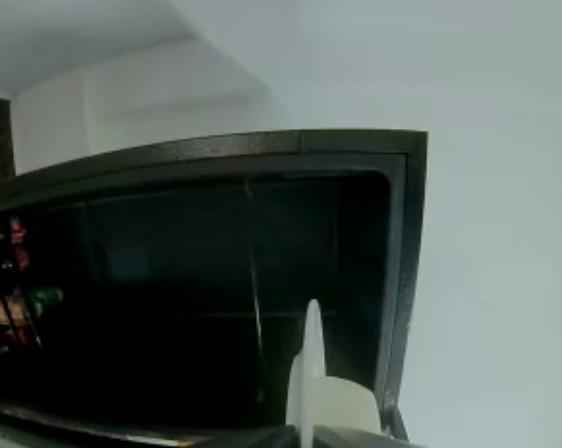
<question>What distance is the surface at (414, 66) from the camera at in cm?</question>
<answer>60 cm</answer>
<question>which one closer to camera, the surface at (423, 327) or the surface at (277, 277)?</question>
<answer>The surface at (277, 277)</answer>
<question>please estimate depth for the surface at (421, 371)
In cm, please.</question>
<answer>72 cm</answer>
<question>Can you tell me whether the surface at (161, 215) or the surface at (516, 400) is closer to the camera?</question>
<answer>The surface at (161, 215)</answer>
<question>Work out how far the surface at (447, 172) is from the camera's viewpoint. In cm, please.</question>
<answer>63 cm</answer>
